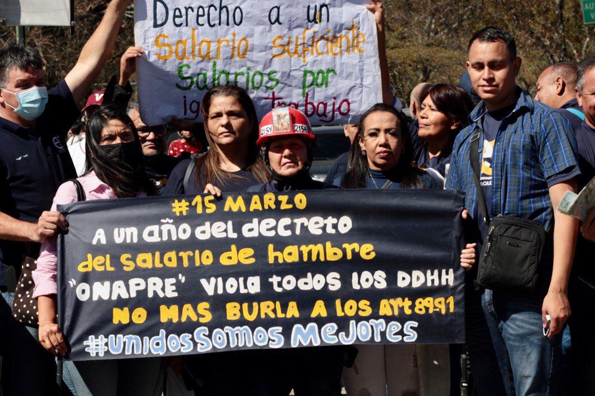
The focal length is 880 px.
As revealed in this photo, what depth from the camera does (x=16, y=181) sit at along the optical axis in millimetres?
4050

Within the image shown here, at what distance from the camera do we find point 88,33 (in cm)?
1701

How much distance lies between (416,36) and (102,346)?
1346 inches

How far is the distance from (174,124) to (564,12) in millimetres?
30241

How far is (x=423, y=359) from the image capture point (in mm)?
4263

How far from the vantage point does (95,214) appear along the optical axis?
13.0 feet

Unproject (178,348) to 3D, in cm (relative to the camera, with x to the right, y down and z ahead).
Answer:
(-53, 67, 394)

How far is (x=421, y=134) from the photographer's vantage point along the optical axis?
5225 mm

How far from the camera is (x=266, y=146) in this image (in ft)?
13.6

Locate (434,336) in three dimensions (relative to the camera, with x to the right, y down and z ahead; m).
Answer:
(0.62, 0.63, 4.01)

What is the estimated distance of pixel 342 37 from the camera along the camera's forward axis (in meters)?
5.06

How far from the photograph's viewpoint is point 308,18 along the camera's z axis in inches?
199

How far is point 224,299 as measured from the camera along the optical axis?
3.99 m

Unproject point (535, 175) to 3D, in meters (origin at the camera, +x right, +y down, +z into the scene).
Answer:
(1.01, -0.09, 3.74)

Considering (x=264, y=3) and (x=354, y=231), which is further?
(x=264, y=3)

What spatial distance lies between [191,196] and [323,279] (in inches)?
27.8

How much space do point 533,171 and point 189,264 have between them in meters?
1.57

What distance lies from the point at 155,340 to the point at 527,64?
130 feet

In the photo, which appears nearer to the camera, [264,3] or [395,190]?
[395,190]

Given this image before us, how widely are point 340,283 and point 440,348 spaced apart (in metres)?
0.65
